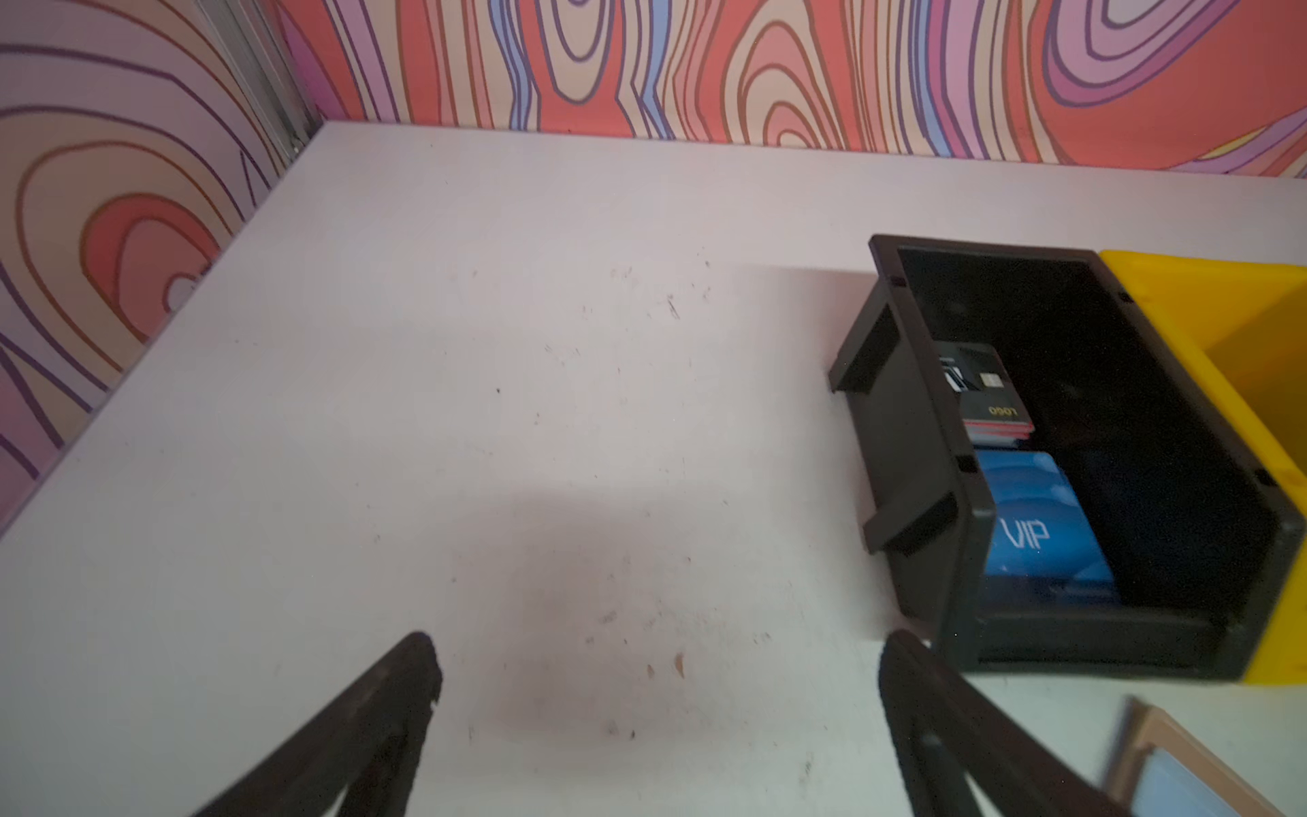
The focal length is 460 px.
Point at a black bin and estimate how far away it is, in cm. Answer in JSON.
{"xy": [1195, 523], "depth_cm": 18.4}
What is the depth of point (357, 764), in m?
0.072
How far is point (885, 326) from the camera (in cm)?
22.2
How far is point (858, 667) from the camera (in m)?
0.196
